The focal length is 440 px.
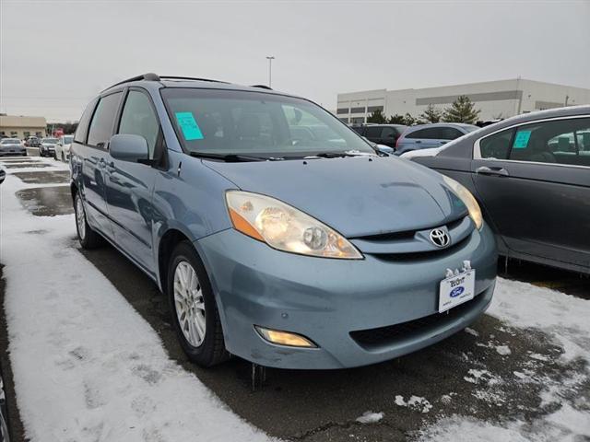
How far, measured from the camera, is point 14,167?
60.9 feet

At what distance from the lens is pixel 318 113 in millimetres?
3572

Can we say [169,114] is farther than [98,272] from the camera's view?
No

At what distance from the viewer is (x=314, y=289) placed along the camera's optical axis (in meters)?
1.79

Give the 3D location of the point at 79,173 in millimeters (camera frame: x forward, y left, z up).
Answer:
(4516, 2214, 488)

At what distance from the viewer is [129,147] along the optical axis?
2.62 meters

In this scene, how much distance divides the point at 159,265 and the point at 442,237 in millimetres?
1632

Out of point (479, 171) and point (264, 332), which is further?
point (479, 171)

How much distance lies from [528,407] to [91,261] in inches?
153

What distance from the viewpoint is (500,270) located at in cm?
412

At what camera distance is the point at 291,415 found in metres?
2.02

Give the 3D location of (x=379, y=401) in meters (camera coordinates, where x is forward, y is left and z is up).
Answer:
(2.14, -0.41, -0.88)

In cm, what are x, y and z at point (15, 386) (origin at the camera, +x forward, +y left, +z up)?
(223, 142, -84)

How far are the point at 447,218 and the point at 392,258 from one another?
1.66 ft

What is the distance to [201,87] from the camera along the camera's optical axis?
10.3 ft

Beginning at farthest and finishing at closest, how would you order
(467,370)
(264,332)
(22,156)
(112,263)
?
(22,156) > (112,263) > (467,370) > (264,332)

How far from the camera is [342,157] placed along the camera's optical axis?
2746 mm

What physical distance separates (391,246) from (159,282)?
59.1 inches

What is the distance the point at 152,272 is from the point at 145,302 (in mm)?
595

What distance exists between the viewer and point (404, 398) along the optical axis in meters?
2.16

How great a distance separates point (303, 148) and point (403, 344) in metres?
1.44

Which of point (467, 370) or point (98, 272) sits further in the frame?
point (98, 272)

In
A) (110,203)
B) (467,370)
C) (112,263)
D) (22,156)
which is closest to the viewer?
(467,370)
